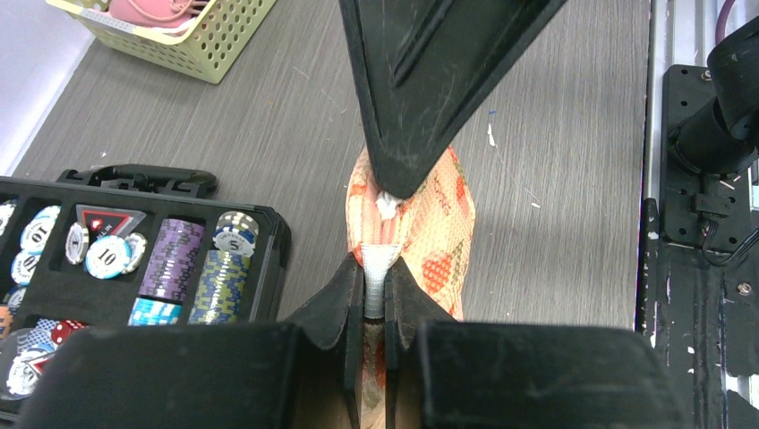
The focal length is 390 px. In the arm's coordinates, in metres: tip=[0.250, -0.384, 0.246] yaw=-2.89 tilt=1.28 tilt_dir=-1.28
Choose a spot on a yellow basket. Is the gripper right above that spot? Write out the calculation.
Yellow basket: pixel (199, 54)
Where the gripper would land: (372, 263)
Error right in the picture ≈ -0.220 m
Error up in the picture ≈ 0.293 m
Picture right, in the arm's axes = (cos(yaw), sin(yaw)) = (cos(-2.89), sin(-2.89)) = (-0.969, -0.249)
Picture up, in the arm's axes = (-sin(yaw), cos(yaw)) = (0.249, -0.969)
Move = error right * picture right + error up * picture up = -0.220 * (-0.969, -0.249) + 0.293 * (0.249, -0.969) = (0.286, -0.229) m
New position = tip + move = (0.250, -0.384) + (0.286, -0.229) = (0.536, -0.613) m
Distance to move = sqrt(0.286^2 + (-0.229)^2) = 0.366 m
Lined up (within 0.02 m)? 0.366 >= 0.02, so no
